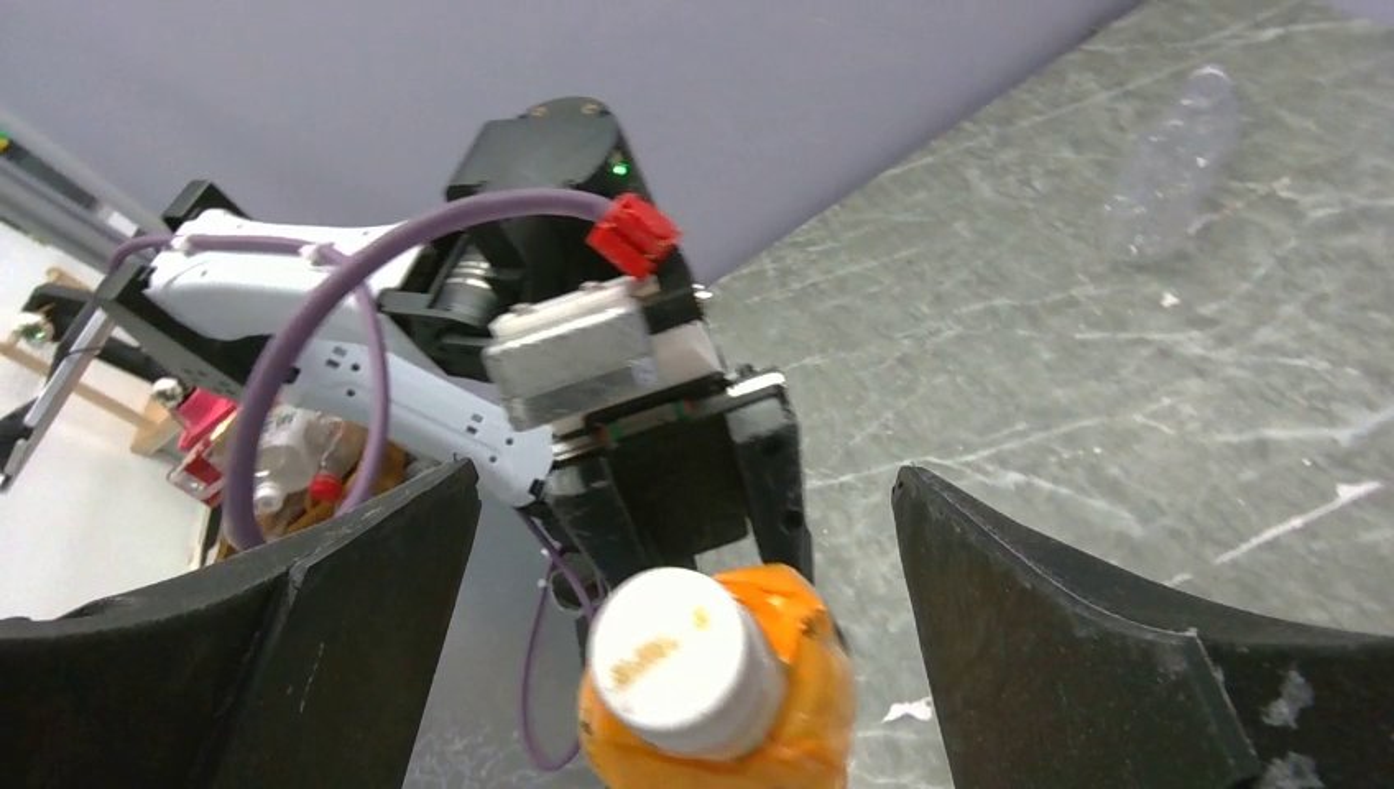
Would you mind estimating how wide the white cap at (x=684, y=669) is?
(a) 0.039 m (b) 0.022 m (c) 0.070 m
a

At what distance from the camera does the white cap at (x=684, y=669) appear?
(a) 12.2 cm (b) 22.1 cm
a

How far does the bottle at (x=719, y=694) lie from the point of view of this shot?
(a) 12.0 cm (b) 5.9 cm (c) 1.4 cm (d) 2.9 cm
a

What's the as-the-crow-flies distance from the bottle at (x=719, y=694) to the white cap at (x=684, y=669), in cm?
0.7 cm

